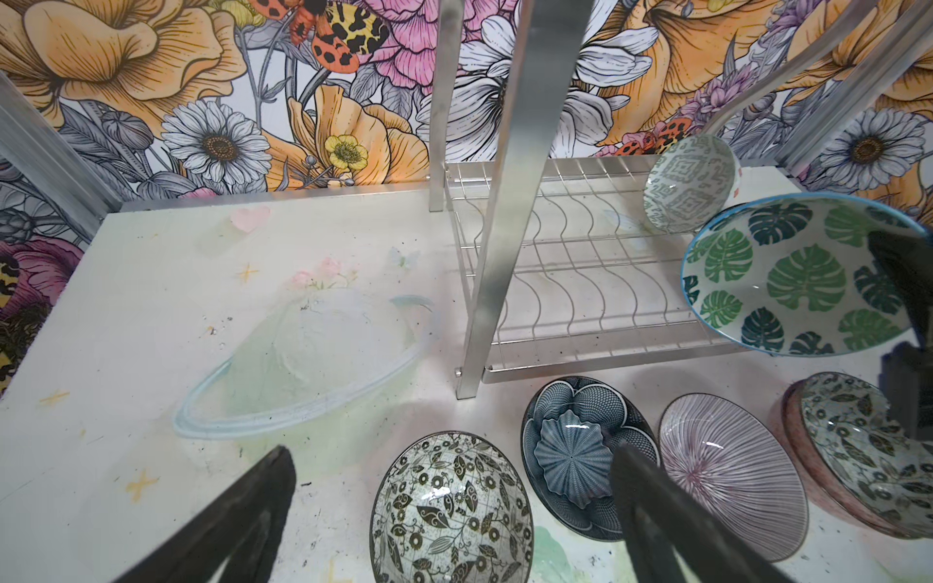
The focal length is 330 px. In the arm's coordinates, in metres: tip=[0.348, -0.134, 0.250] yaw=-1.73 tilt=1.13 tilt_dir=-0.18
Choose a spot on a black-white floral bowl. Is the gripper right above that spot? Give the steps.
Black-white floral bowl: pixel (449, 509)
Spot straight below the gripper: (436, 526)
Error right in the image ≈ 0.010 m
Error up in the image ≈ 0.012 m
Image right, in the arm's axes = (cos(yaw), sin(yaw)) = (cos(-1.73), sin(-1.73)) = (-0.159, -0.987)
Image up, in the arm's axes = (-sin(yaw), cos(yaw)) = (0.987, -0.159)
Move = error right × image right + error up × image up = 0.010 × (-0.159, -0.987) + 0.012 × (0.987, -0.159) = (0.010, -0.012) m
Goal = tip + move = (0.348, -0.134) + (0.010, -0.012) = (0.358, -0.146) m
Distance to move = √(0.010² + (-0.012)²) = 0.016 m
Lined up (within 0.02 m)? 0.016 < 0.02, so yes
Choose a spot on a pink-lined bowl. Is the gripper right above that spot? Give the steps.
Pink-lined bowl: pixel (727, 484)
Spot straight below the gripper: (436, 526)
Error right in the image ≈ 0.264 m
Error up in the image ≈ 0.028 m
Image right, in the arm's axes = (cos(yaw), sin(yaw)) = (cos(-1.73), sin(-1.73)) = (-0.159, -0.987)
Image up, in the arm's axes = (-sin(yaw), cos(yaw)) = (0.987, -0.159)
Move = error right × image right + error up × image up = 0.264 × (-0.159, -0.987) + 0.028 × (0.987, -0.159) = (-0.014, -0.265) m
Goal = tip + move = (0.348, -0.134) + (-0.014, -0.265) = (0.334, -0.399) m
Distance to move = √((-0.014)² + (-0.265)²) = 0.265 m
Lined up (within 0.02 m)? 0.265 ≥ 0.02, so no
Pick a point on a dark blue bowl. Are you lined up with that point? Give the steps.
Dark blue bowl: pixel (581, 449)
Spot straight below the gripper: (436, 526)
Error right in the image ≈ 0.135 m
Error up in the image ≈ 0.055 m
Image right, in the arm's axes = (cos(yaw), sin(yaw)) = (cos(-1.73), sin(-1.73)) = (-0.159, -0.987)
Image up, in the arm's axes = (-sin(yaw), cos(yaw)) = (0.987, -0.159)
Move = error right × image right + error up × image up = 0.135 × (-0.159, -0.987) + 0.055 × (0.987, -0.159) = (0.033, -0.142) m
Goal = tip + move = (0.348, -0.134) + (0.033, -0.142) = (0.381, -0.276) m
Distance to move = √(0.033² + (-0.142)²) = 0.146 m
Lined up (within 0.02 m)? 0.146 ≥ 0.02, so no
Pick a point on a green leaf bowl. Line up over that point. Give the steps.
Green leaf bowl: pixel (803, 282)
Spot straight below the gripper: (436, 526)
Error right in the image ≈ 0.276 m
Error up in the image ≈ 0.134 m
Image right, in the arm's axes = (cos(yaw), sin(yaw)) = (cos(-1.73), sin(-1.73)) = (-0.159, -0.987)
Image up, in the arm's axes = (-sin(yaw), cos(yaw)) = (0.987, -0.159)
Move = error right × image right + error up × image up = 0.276 × (-0.159, -0.987) + 0.134 × (0.987, -0.159) = (0.088, -0.294) m
Goal = tip + move = (0.348, -0.134) + (0.088, -0.294) = (0.436, -0.428) m
Distance to move = √(0.088² + (-0.294)²) = 0.307 m
Lined up to begin with (within 0.02 m)? 0.307 ≥ 0.02, so no
